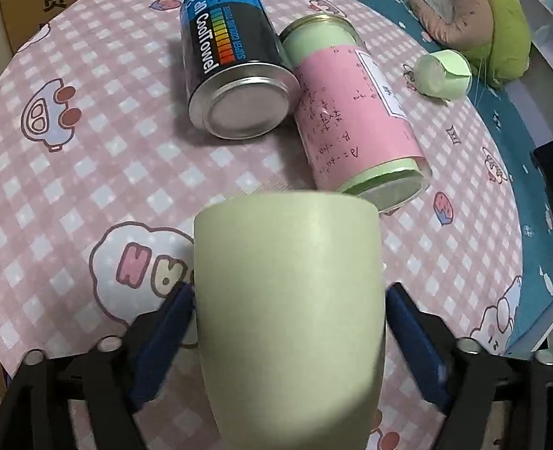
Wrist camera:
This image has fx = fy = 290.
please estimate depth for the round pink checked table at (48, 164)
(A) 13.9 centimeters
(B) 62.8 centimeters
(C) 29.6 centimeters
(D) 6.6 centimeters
(A)
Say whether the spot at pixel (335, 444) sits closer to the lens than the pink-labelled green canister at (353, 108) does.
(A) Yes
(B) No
(A)
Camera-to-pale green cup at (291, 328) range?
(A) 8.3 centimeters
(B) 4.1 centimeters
(A)
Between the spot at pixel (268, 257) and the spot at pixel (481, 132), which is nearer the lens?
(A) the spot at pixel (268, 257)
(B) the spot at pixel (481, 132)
(A)
